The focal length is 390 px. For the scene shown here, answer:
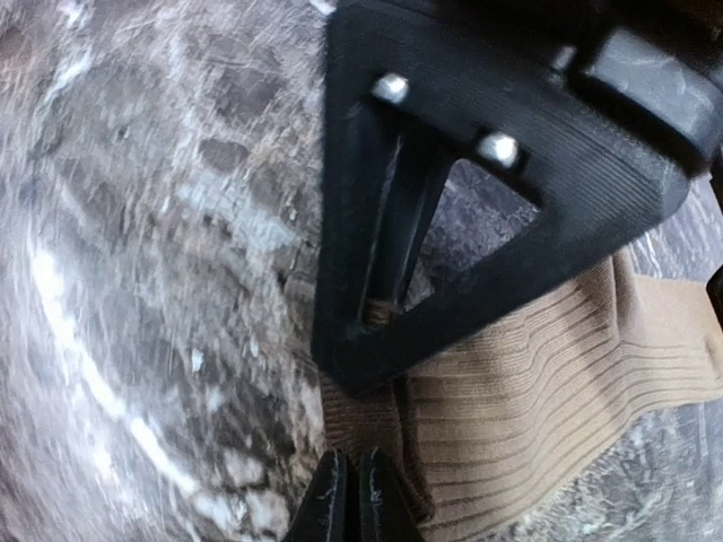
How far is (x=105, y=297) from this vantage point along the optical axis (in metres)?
0.093

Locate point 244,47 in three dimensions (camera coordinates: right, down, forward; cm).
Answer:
(-4.5, -9.4, 14.0)

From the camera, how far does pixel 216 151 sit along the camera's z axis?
0.119 meters

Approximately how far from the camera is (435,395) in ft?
0.367

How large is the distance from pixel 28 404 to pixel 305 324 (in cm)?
8.4

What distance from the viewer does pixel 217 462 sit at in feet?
0.290

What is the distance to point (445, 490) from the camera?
0.102m

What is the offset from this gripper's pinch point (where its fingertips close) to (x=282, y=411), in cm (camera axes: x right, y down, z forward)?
(-1.9, -1.4, 0.5)

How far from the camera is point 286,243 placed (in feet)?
0.381

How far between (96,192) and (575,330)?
7.13 inches

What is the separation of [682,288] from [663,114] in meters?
0.233

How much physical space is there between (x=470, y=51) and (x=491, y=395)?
0.103m

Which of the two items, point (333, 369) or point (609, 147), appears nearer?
point (609, 147)

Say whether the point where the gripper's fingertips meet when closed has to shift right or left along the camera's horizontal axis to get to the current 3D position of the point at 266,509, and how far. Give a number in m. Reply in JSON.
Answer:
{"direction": "left", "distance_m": 0.023}

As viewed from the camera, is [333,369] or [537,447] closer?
[333,369]

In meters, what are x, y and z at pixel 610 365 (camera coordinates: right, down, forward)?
(0.112, 0.041, 0.138)

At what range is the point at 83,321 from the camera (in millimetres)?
89

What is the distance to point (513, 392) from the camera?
11.9cm

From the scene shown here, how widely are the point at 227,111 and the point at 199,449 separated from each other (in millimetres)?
111

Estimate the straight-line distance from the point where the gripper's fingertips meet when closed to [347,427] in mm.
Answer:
11

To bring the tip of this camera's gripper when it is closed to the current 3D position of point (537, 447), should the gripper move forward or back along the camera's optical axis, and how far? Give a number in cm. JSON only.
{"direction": "forward", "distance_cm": 2.3}

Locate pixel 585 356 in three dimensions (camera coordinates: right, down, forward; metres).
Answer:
(0.096, 0.034, 0.136)

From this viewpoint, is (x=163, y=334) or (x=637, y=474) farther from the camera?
(x=637, y=474)

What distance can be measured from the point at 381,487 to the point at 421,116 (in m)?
0.072

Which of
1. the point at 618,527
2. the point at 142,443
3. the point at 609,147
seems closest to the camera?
the point at 609,147

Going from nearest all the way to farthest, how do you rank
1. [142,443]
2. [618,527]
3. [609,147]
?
[609,147]
[142,443]
[618,527]

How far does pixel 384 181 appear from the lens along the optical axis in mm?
78
